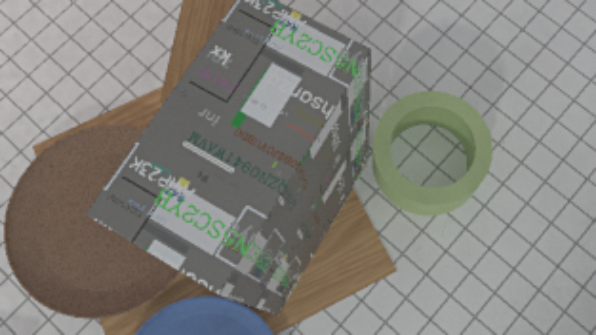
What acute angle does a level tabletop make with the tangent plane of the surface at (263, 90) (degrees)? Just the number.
0
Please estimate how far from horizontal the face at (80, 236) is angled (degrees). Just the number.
0
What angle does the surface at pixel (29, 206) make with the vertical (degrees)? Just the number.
67
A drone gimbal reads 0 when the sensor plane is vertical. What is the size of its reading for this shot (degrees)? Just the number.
73
